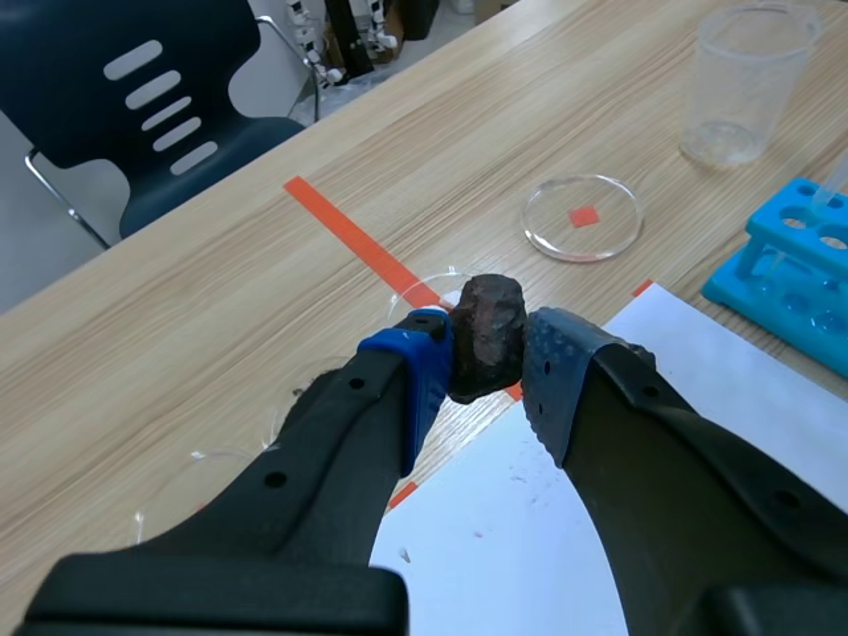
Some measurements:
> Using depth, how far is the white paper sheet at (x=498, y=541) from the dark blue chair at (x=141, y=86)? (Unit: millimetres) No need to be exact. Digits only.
896
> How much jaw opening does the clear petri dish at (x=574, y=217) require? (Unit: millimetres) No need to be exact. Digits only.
89
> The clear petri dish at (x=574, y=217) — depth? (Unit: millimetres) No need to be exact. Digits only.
393
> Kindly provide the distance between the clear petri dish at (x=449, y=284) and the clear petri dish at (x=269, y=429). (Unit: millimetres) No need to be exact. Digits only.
158
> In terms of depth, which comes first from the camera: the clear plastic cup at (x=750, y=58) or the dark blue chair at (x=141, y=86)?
clear plastic cup
